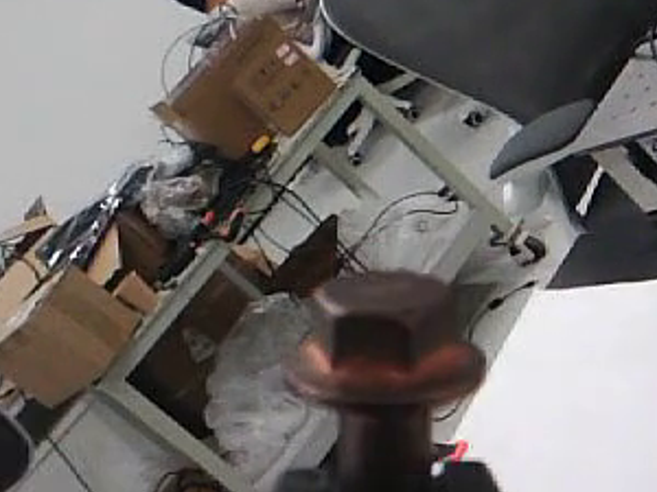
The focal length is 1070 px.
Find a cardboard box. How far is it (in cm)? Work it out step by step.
Position in the image: (68, 331)
Edges: (22, 390), (99, 287)
Size in the image = √((99 - 22)² + (390 - 287)²) = 129 px
True size ≈ 27.8 cm
Depth = focal length · true size / size in the image = 1070 · 27.8 / 129 = 230.6 cm
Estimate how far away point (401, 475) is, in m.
0.101
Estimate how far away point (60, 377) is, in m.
2.314
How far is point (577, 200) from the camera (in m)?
1.686
